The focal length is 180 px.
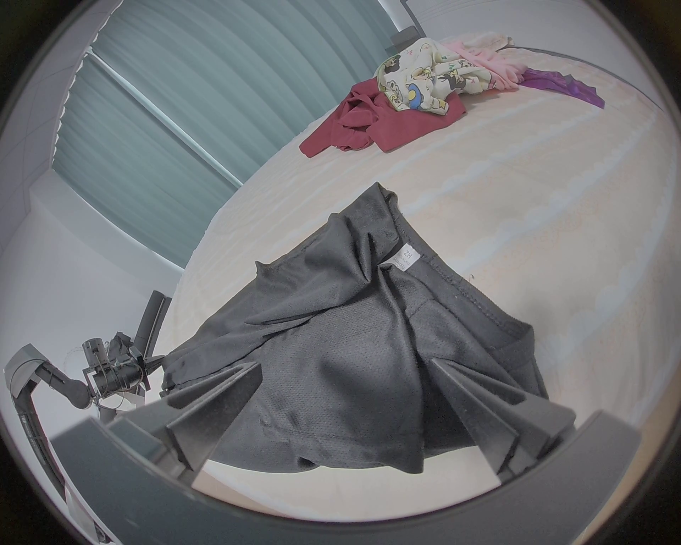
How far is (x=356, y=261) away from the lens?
5.62 inches

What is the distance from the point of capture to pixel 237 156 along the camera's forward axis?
49.89 inches

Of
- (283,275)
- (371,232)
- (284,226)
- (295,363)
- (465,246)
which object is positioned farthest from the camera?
(284,226)

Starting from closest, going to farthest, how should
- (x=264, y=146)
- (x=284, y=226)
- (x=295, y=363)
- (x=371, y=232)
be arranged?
(x=295, y=363), (x=371, y=232), (x=284, y=226), (x=264, y=146)

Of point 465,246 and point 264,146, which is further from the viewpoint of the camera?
point 264,146

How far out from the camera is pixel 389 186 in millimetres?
195

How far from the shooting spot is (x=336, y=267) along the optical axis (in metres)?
0.155

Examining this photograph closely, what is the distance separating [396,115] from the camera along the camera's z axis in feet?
0.656

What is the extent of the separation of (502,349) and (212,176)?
1991 mm

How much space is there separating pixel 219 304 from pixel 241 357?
17.9 cm

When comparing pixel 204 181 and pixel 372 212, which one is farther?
pixel 204 181

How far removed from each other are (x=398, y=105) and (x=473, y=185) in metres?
0.225

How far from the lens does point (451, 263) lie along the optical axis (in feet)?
0.383

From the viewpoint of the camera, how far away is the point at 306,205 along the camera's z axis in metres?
0.290

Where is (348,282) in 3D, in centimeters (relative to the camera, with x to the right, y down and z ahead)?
(0.7, 0.8, 14.0)

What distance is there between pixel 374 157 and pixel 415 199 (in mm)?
137

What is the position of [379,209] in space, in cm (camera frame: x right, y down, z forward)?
(3.8, -6.0, 16.9)

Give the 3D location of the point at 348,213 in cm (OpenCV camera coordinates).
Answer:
(0.9, -6.4, 19.2)

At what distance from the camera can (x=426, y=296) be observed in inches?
4.38

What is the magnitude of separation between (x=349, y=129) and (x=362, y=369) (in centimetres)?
36.7

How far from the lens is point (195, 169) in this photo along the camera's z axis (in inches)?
48.96

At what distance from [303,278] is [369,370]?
11.5 cm

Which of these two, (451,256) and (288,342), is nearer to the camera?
(451,256)
